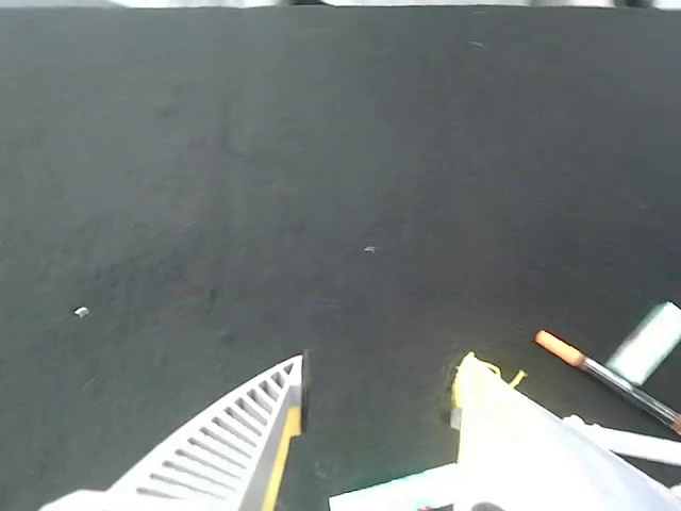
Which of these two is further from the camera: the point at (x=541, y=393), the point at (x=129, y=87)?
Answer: point at (x=129, y=87)
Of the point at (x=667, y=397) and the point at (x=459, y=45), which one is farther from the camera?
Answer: point at (x=459, y=45)
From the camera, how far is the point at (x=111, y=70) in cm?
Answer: 37.4
